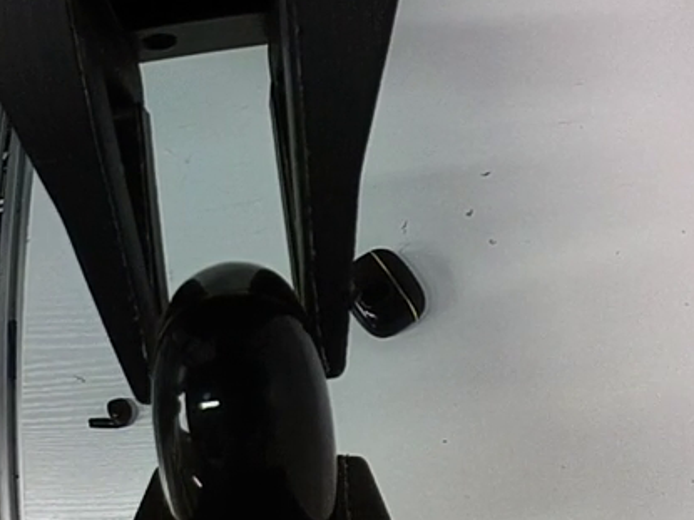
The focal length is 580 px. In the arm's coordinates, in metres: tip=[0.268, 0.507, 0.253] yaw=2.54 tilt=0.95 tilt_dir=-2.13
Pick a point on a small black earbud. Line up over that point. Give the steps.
Small black earbud: pixel (121, 408)
Going straight down, the gripper lands at: (263, 493)
Offset right in the image ≈ -0.105 m
Offset up in the image ≈ 0.048 m
Image right, in the arm's axes = (cos(yaw), sin(yaw)) = (cos(2.54), sin(2.54)) = (-0.824, 0.566)
Image up, in the arm's axes = (-sin(yaw), cos(yaw)) = (-0.566, -0.824)
Move = offset right × image right + offset up × image up = -0.105 × (-0.824, 0.566) + 0.048 × (-0.566, -0.824) = (0.059, -0.099) m
Goal = tip + move = (0.268, 0.507) + (0.059, -0.099) = (0.327, 0.408) m
Distance to move = √(0.059² + (-0.099)²) = 0.115 m
Lined up before moving (within 0.02 m)? 0.115 ≥ 0.02, so no
